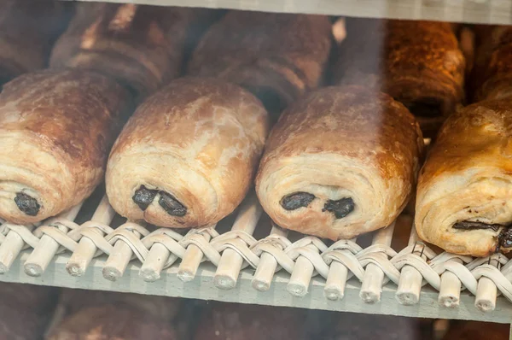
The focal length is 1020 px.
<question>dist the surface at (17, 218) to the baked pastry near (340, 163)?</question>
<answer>roughly 0.163 m</answer>
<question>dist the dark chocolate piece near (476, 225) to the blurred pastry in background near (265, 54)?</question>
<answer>roughly 0.185 m</answer>
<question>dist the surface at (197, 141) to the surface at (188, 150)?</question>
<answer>roughly 0.008 m</answer>
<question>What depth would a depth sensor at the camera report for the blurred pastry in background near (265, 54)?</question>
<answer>It's about 0.606 m away.</answer>
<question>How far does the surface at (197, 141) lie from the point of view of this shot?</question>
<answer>0.510 m.</answer>
